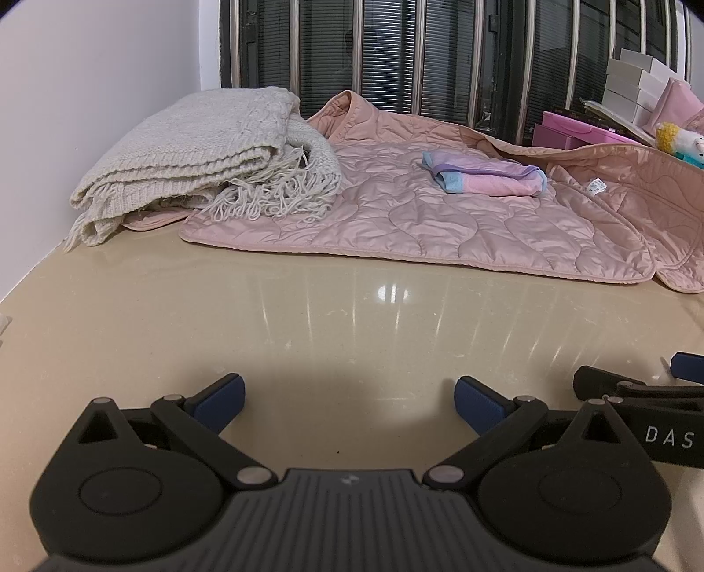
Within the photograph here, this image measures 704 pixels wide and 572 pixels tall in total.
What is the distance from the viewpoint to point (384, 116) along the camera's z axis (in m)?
0.64

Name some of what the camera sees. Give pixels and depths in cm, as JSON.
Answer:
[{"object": "glossy beige desk", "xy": [308, 317], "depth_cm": 20.6}]

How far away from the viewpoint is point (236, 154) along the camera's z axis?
296mm

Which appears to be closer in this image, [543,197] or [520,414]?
[520,414]

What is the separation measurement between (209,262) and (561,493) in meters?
0.28

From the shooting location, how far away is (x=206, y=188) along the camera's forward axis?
0.31 m

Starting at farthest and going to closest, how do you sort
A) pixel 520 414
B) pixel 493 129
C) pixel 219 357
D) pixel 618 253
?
pixel 493 129 > pixel 618 253 > pixel 219 357 > pixel 520 414

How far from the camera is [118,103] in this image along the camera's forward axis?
0.37 metres

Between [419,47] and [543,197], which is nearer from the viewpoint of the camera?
[543,197]

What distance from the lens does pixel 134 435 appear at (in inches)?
2.52

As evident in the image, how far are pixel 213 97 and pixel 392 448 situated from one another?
1.654 feet

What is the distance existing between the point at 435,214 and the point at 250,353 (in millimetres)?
228

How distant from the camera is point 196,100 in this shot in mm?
391

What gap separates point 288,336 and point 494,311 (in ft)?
0.45

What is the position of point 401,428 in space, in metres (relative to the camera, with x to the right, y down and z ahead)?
(0.023, 0.060, 0.143)

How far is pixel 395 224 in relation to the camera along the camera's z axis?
0.30 meters

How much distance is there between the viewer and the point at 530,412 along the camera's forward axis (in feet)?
0.27

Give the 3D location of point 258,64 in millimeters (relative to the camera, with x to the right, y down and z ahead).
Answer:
(-230, -580, 639)
